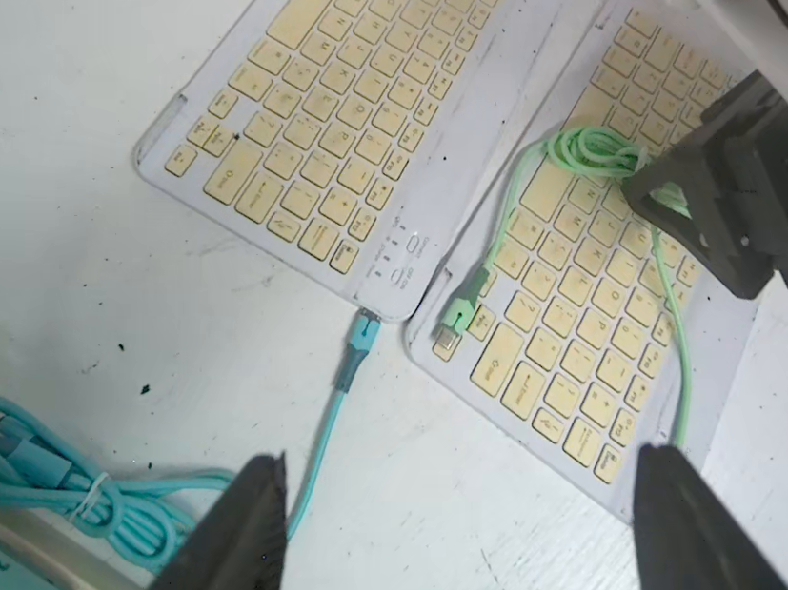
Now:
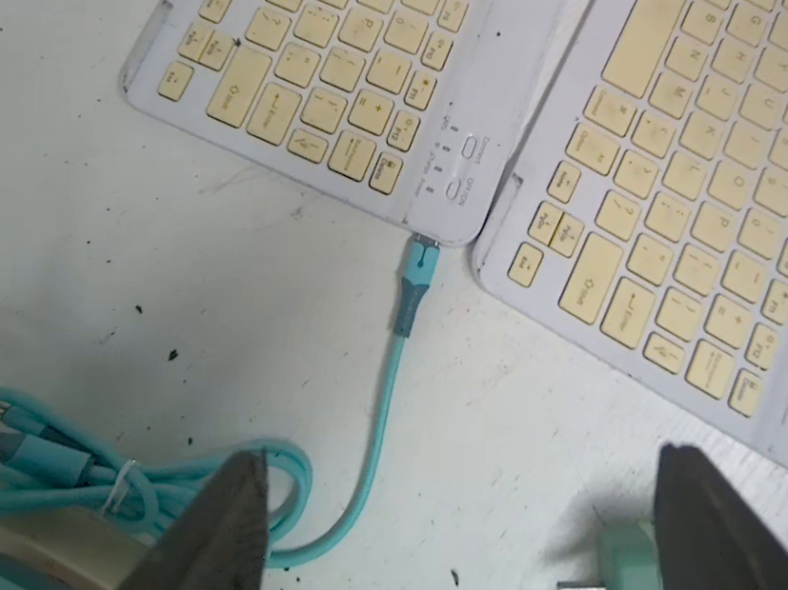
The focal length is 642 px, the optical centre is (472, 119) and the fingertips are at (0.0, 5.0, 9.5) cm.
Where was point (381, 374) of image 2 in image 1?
[321, 422]
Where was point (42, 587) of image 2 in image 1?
[29, 564]
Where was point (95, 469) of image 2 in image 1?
[74, 476]
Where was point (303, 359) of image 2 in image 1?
[257, 403]
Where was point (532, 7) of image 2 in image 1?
[472, 140]
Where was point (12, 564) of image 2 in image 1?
[2, 544]
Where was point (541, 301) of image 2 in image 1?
[456, 374]
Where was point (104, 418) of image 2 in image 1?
[79, 436]
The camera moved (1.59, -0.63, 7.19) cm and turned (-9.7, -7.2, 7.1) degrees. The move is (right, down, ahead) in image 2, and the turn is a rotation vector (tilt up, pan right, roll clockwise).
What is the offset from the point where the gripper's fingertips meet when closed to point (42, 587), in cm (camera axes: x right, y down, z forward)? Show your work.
Match in image 1: (29, 564)
Lens distortion: small
With the camera's turn undone = (29, 564) rotated by (9.7, 7.2, -7.1) degrees = (215, 434)
Parallax in x = 215 - 42 = 173 px
Pixels from centre = 215 - 472 = -257 px
Depth = (focal length × move right - pixels from centre × move ahead) / parallax = (642 × 1.59 - (-257) × 7.19) / 173 = (1020.78 - (-1847.83)) / 173 = 2868.61 / 173 = 16.6 cm
Right of the camera ≈ -11.1 cm
Down from the camera ≈ 11.4 cm
Offset = (right, down, depth) - fingertips = (-11.1, 11.4, 16.6) - (0.0, 5.0, 9.5) = (-11.1, 6.4, 7.1) cm
Would the fingertips close on that exact spot? no
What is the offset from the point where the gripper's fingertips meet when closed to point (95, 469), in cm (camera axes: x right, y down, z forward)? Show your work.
Match in image 1: (74, 476)
Lens distortion: small
With the camera's turn undone = (74, 476) rotated by (9.7, 7.2, -7.1) degrees = (236, 363)
Parallax in x = 236 - 95 = 141 px
Pixels from centre = 236 - 472 = -236 px
Depth = (focal length × move right - pixels from centre × move ahead) / parallax = (642 × 1.59 - (-236) × 7.19) / 141 = (1020.78 - (-1696.84)) / 141 = 2717.62 / 141 = 19.3 cm
Right of the camera ≈ -11.3 cm
Down from the camera ≈ 9.9 cm
Offset = (right, down, depth) - fingertips = (-11.3, 9.9, 19.3) - (0.0, 5.0, 9.5) = (-11.3, 4.9, 9.8) cm
Would the fingertips close on that exact spot? no
